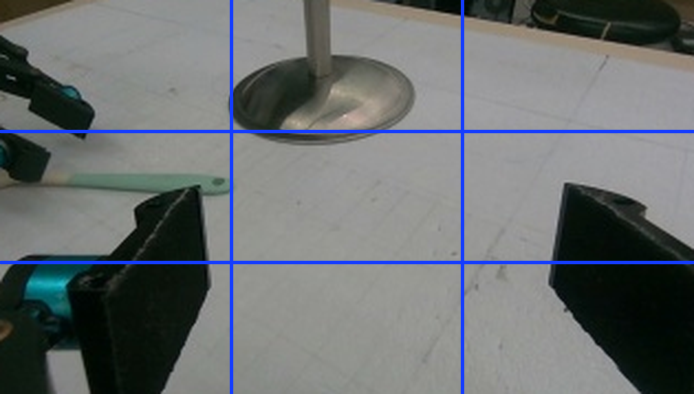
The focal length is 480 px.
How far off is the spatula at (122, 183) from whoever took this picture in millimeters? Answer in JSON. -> {"value_mm": 295}
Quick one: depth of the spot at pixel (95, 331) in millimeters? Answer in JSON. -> {"value_mm": 62}
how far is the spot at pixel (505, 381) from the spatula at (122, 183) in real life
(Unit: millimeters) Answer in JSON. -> {"value_mm": 243}
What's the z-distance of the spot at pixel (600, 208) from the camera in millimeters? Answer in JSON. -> {"value_mm": 89}
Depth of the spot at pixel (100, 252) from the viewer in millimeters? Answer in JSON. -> {"value_mm": 254}
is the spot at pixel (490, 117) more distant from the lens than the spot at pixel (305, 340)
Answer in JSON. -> {"value": true}
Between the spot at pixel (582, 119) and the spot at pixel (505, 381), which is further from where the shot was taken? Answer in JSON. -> {"value": "spot at pixel (582, 119)"}
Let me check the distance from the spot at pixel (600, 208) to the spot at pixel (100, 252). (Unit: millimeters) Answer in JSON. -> {"value_mm": 246}
